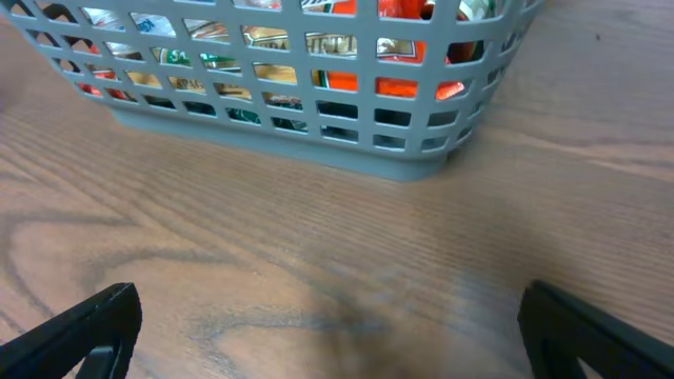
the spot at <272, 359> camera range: 19.8 cm
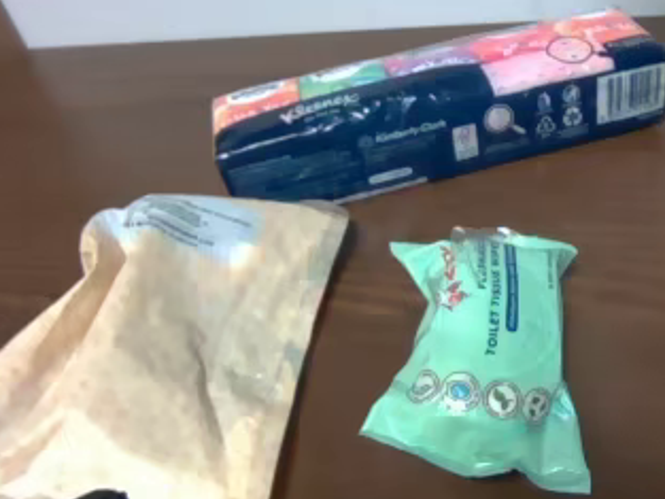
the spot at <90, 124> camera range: 58.0 cm
